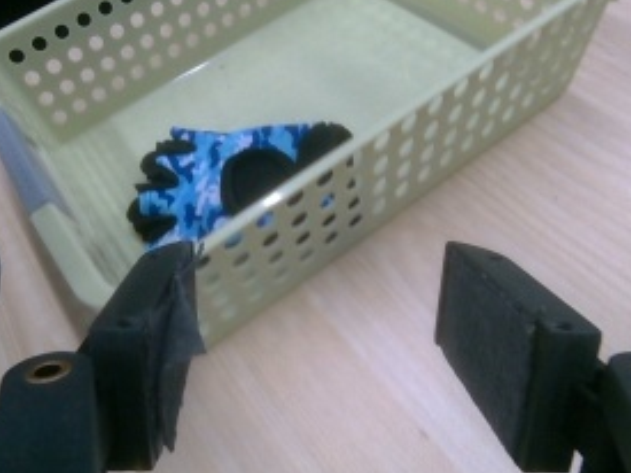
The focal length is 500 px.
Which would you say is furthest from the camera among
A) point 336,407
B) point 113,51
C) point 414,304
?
point 113,51

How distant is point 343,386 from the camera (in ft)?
0.74

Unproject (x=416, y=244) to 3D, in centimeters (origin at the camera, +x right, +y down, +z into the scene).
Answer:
(5.1, 0.4, 26.2)

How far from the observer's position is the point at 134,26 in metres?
0.32

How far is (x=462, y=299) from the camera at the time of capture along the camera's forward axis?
0.10m

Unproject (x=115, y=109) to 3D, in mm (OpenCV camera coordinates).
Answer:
(-140, -89, 339)

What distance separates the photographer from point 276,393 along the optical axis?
0.23 meters

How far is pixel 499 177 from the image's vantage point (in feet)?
0.92

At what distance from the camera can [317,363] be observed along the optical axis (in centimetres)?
23.2

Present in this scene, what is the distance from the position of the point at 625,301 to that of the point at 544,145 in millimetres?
96

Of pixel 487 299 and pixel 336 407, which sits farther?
pixel 336 407

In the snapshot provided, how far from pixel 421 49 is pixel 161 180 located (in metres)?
0.20

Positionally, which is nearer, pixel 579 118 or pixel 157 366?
pixel 157 366

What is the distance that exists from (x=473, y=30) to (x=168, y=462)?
0.32m

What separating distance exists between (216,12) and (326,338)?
0.24 metres

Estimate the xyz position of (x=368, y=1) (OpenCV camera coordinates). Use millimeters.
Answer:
(38, -175, 377)

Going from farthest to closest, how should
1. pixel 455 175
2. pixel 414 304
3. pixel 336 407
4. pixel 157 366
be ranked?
pixel 455 175 > pixel 414 304 > pixel 336 407 > pixel 157 366

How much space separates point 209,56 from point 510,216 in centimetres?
23.5

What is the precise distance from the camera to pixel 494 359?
0.08 m

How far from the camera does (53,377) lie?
62 millimetres

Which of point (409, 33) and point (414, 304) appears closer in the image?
point (414, 304)

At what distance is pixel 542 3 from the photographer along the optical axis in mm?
293
